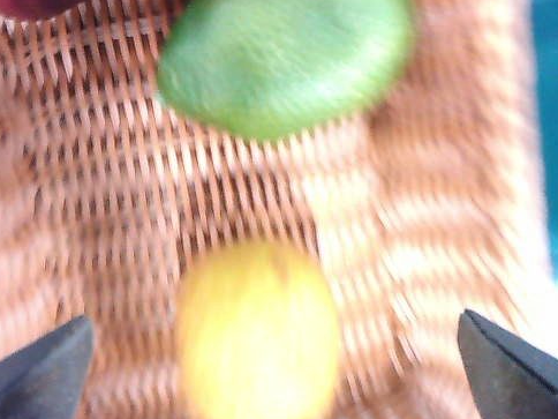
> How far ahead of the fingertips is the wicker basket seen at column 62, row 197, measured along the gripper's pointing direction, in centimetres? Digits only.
8.2
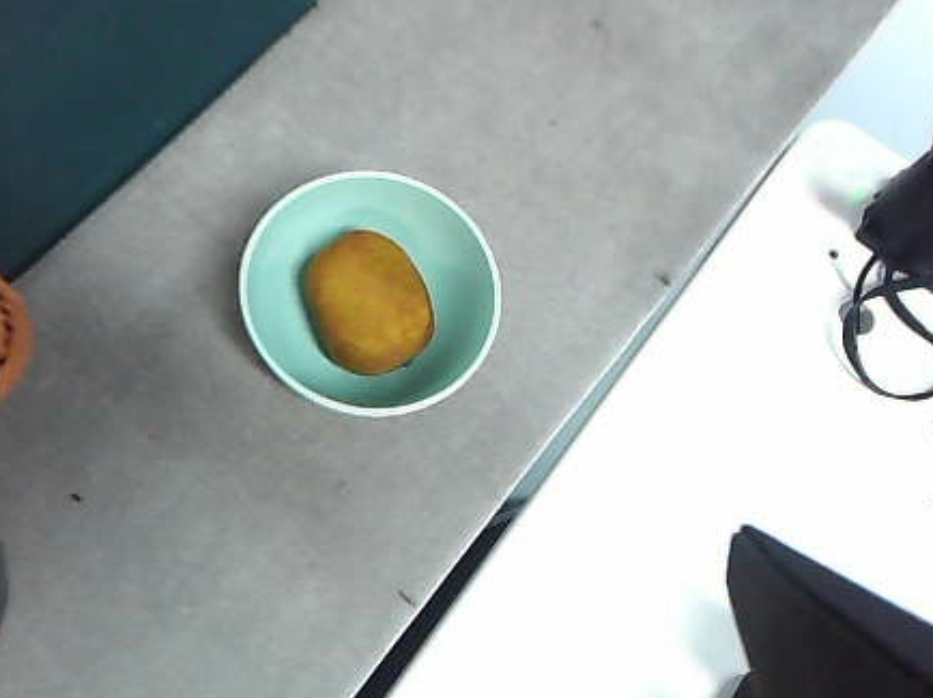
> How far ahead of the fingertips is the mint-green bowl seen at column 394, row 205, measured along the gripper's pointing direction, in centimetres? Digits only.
35.9
